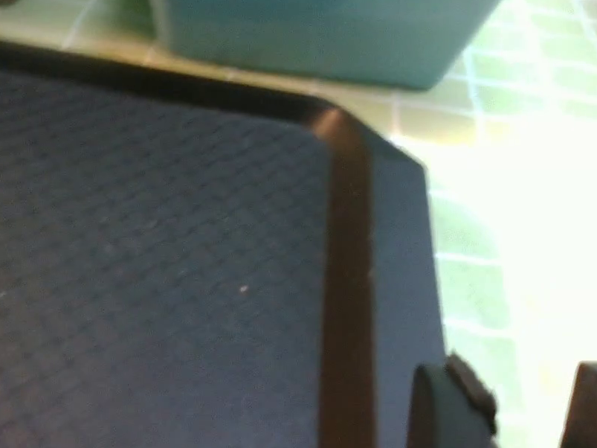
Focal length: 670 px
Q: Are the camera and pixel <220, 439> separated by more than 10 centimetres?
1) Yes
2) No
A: 1) Yes
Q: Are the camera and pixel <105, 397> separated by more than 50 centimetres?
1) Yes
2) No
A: 2) No
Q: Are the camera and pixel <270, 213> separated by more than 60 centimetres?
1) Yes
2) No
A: 2) No
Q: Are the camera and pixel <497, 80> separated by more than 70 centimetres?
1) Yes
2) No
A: 2) No
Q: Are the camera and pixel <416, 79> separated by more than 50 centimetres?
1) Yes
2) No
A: 2) No
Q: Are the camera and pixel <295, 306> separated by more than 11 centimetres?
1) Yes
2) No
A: 1) Yes
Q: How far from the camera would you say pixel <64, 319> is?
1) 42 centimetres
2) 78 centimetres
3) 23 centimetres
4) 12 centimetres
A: 3) 23 centimetres
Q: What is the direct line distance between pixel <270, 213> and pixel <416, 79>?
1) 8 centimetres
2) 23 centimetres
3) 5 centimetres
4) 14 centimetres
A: 4) 14 centimetres
